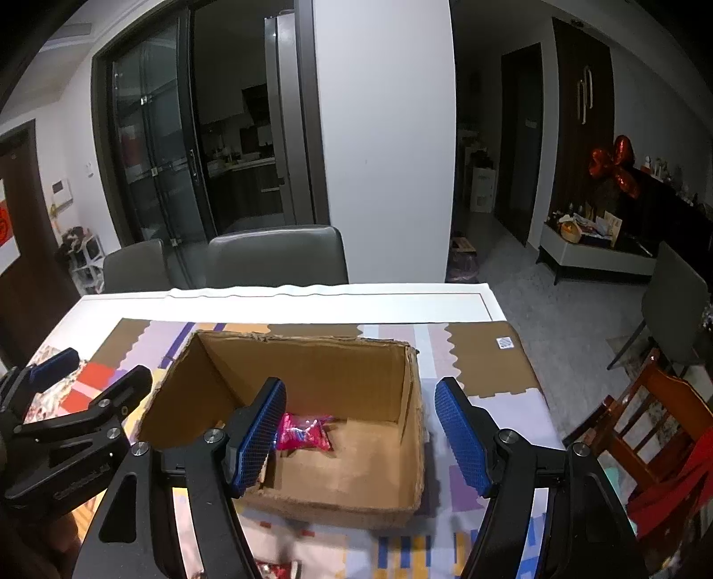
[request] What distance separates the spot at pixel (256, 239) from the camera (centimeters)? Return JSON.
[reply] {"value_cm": 61.9}
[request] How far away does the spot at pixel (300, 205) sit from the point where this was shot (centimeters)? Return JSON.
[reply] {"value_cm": 141.1}
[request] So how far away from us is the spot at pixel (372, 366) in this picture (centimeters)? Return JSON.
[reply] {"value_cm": 25.9}
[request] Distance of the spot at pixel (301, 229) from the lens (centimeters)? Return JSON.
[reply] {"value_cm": 61.3}
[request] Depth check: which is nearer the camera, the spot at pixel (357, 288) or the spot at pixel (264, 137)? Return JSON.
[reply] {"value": "spot at pixel (357, 288)"}
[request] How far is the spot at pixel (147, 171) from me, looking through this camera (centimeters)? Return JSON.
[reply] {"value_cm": 117.3}
